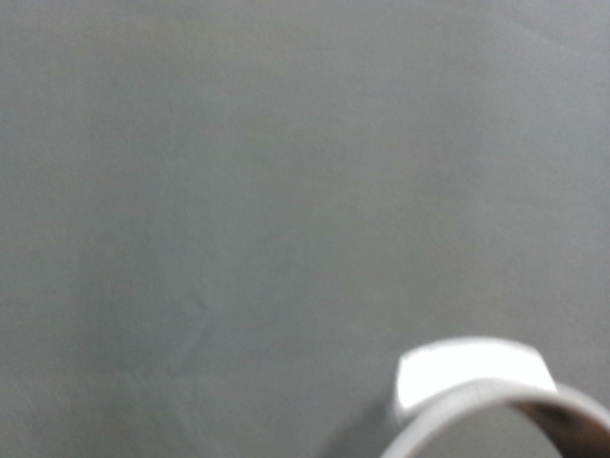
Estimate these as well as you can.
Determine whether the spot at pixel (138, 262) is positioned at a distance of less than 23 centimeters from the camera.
no
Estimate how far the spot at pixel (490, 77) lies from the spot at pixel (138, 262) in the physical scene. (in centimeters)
I'd say 35.6 centimeters.
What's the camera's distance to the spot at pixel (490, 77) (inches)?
Around 21.2 inches.
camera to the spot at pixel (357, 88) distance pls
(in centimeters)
Around 47.4 centimeters.
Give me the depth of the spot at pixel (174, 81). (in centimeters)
Depth: 39.7 centimeters.
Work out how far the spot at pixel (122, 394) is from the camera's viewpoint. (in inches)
It's roughly 15.3 inches from the lens.
